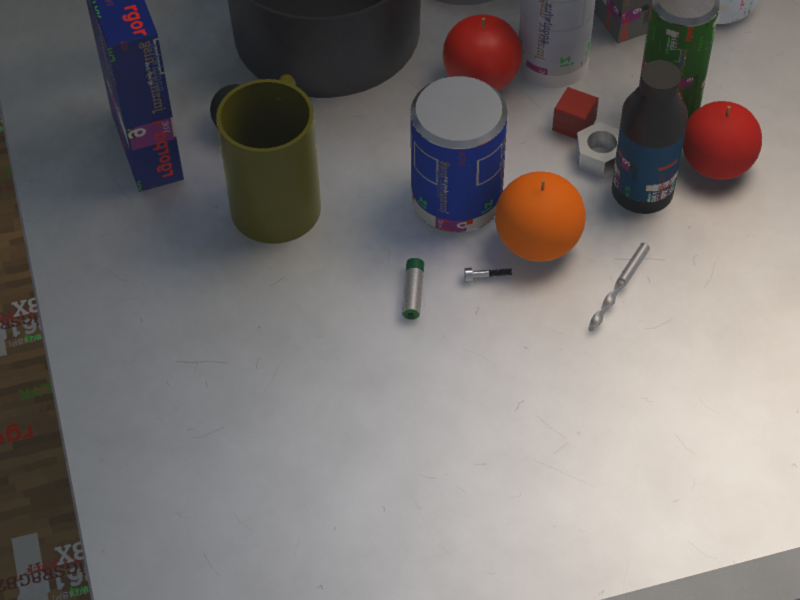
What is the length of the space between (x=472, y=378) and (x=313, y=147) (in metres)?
0.215

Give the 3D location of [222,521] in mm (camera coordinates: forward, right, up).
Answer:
(1200, -127, -158)

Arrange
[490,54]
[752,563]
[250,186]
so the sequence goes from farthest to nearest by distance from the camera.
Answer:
[490,54] > [250,186] > [752,563]

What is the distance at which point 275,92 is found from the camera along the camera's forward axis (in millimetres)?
1307

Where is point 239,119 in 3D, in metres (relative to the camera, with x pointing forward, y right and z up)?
(1.319, -0.126, 0.141)

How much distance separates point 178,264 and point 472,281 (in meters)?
0.234

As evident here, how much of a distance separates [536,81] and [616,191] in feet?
0.463

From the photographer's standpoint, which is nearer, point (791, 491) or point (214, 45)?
point (791, 491)

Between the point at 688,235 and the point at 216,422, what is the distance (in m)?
0.405

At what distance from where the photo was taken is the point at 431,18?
149.4 cm

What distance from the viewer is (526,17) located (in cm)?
139.7

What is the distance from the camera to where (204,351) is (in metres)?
1.287

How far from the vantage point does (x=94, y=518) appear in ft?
3.948

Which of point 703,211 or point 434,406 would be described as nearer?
point 434,406

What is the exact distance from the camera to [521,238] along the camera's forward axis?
1293 mm

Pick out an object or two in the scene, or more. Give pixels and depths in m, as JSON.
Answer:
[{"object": "mug", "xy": [275, 175], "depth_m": 1.280}, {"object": "bottle", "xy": [650, 140], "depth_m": 1.289}]

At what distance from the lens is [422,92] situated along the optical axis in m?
1.292

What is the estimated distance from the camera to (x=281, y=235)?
1340 mm
